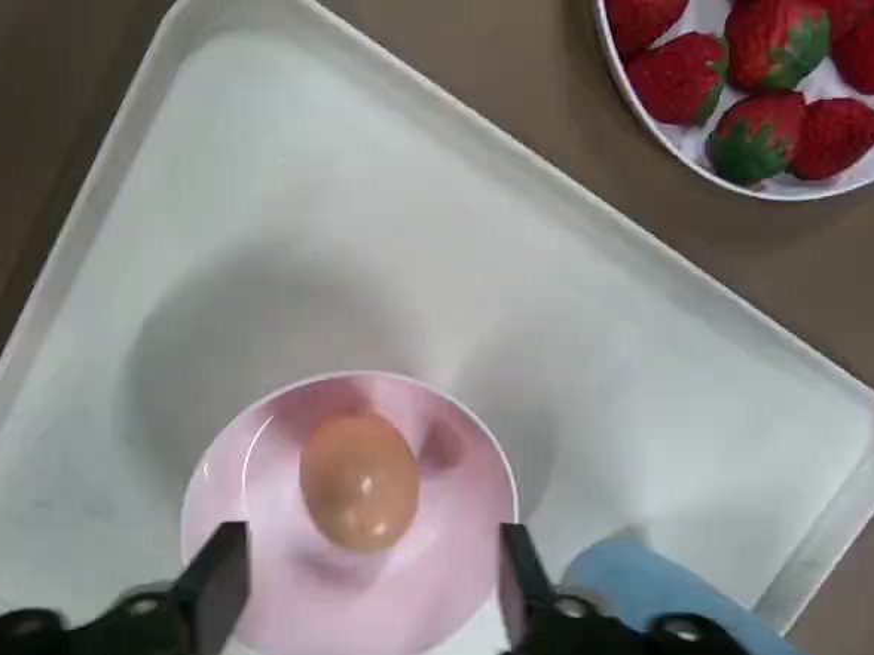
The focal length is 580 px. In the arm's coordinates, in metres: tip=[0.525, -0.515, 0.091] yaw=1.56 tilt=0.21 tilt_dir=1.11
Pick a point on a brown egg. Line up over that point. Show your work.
Brown egg: pixel (360, 478)
Spot straight below the gripper: (360, 488)
Error right in the picture: about 0.000 m
Error up in the picture: about 0.003 m
Picture right, in the arm's axes = (cos(yaw), sin(yaw)) = (cos(1.56), sin(1.56)) = (0.011, 1.000)
Picture up, in the arm's axes = (-sin(yaw), cos(yaw)) = (-1.000, 0.011)
Move = error right * picture right + error up * picture up = 0.000 * (0.011, 1.000) + 0.003 * (-1.000, 0.011) = (-0.003, 0.000) m
Target = tip + move = (0.525, -0.515) + (-0.003, 0.000) = (0.522, -0.515) m
Length of the move = sqrt((-0.003)^2 + 0.000^2) = 0.003 m
Lined up before the move (within 0.02 m)? 0.003 < 0.02, so yes
